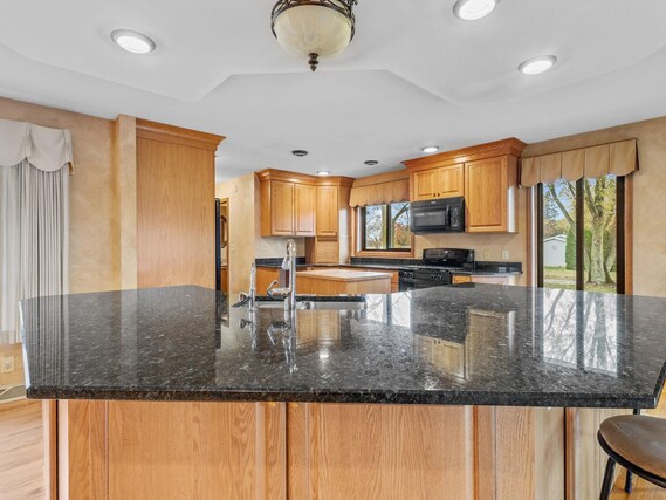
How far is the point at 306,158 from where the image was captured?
4.65m

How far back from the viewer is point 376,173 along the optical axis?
5.59m

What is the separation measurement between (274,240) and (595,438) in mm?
4834

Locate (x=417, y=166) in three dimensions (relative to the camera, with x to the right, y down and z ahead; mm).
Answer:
(1095, -1081, 4674)

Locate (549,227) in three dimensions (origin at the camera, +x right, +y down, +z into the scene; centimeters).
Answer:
(238, -25, 394)

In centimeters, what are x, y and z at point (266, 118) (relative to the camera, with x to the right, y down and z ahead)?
(-58, -115, 315)

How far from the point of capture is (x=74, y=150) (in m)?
2.99

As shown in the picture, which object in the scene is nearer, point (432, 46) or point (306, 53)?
point (306, 53)

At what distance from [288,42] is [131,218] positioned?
231 cm

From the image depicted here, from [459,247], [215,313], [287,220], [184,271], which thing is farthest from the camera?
[287,220]

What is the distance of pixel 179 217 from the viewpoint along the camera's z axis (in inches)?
135

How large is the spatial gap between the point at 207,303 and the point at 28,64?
77.7 inches

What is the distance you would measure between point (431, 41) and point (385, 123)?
5.20 ft

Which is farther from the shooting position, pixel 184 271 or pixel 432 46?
pixel 184 271

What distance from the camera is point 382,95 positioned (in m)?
2.66

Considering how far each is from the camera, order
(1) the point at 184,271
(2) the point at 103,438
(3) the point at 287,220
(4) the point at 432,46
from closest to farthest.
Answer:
(2) the point at 103,438
(4) the point at 432,46
(1) the point at 184,271
(3) the point at 287,220

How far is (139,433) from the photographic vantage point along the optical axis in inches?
31.1

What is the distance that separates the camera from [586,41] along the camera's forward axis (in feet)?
5.59

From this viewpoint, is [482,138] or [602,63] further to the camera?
[482,138]

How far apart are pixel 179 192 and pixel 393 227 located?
3.27 metres

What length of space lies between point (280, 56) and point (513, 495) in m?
2.02

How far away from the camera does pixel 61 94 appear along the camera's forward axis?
264 centimetres

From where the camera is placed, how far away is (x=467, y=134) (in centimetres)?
360
